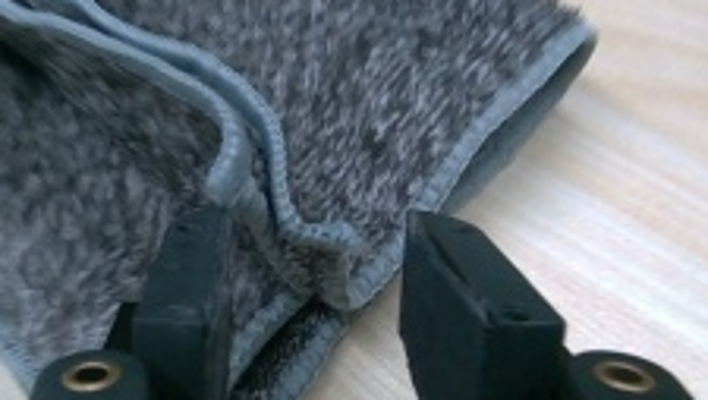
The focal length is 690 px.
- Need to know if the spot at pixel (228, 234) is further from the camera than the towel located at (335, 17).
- nope
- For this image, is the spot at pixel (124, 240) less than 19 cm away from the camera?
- yep
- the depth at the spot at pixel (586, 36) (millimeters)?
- approx. 162 mm
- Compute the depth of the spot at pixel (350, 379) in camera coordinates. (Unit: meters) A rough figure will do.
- approx. 0.14 m
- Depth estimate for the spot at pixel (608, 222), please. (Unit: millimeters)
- approx. 167 mm
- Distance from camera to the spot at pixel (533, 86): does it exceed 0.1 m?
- yep
